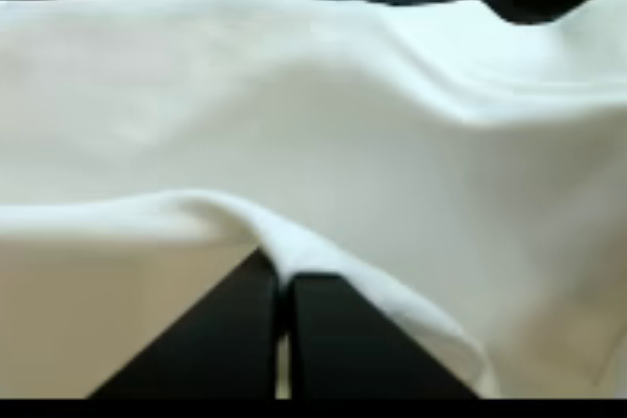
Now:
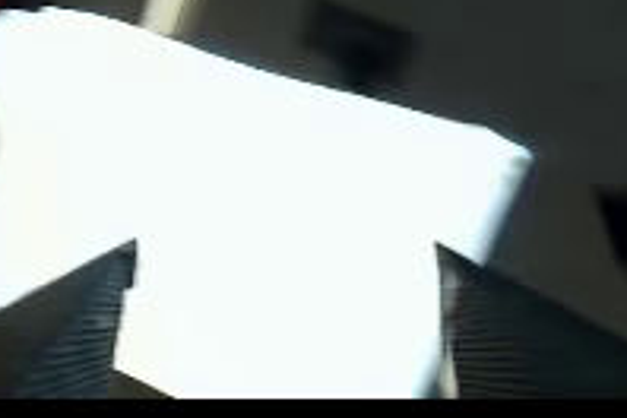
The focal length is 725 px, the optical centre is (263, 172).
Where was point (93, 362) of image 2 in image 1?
on the gripper
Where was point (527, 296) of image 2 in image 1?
on the gripper
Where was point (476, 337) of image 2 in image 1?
on the gripper
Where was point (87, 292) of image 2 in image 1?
on the gripper
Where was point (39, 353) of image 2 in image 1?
on the gripper
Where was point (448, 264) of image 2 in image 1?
on the gripper
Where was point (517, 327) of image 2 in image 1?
on the gripper
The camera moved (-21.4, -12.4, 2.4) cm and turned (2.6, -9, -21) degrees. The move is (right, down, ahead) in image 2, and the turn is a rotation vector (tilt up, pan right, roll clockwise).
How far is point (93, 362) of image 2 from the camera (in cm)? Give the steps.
Match in image 1: it moves with the camera, so can't triangulate
Estimated depth ≈ 14.5 cm
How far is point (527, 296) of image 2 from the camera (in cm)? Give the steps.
Match in image 1: it moves with the camera, so can't triangulate
Estimated depth ≈ 13.6 cm
